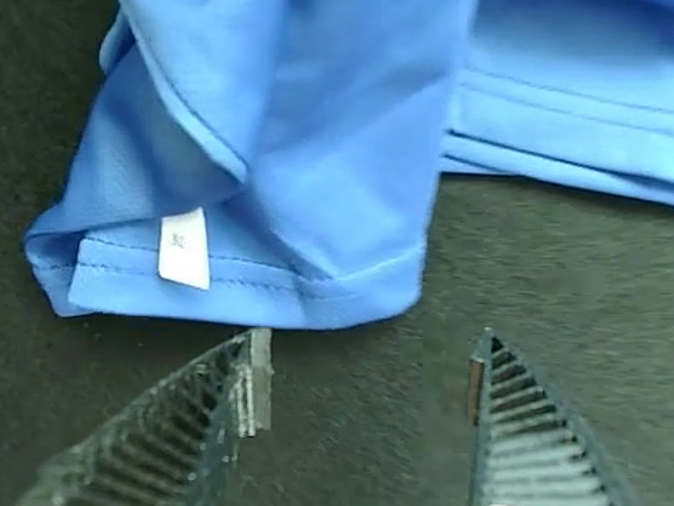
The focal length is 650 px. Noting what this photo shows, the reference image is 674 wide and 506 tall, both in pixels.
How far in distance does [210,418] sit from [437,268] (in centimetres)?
7.8

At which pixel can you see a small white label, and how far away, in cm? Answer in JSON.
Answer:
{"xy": [184, 253], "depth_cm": 14.6}

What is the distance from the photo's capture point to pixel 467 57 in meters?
0.152

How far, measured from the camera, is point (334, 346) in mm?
170

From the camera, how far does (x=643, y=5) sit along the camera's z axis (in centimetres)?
14.7

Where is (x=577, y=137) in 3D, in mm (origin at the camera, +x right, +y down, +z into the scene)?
(57, -27, 156)

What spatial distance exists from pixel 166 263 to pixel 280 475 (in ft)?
0.232

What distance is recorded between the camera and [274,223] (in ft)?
0.465

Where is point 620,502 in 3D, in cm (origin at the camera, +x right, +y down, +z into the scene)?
(3.6, 3.2, 8.5)

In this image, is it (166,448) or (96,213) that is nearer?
(166,448)

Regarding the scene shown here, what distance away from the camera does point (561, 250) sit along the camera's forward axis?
162 mm

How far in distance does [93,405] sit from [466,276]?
10.6 centimetres

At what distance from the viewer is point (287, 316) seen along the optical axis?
0.155 metres

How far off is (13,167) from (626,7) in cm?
15.3

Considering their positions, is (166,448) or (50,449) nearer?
(166,448)

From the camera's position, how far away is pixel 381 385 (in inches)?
6.78

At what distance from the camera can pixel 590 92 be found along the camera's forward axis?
15.3 cm
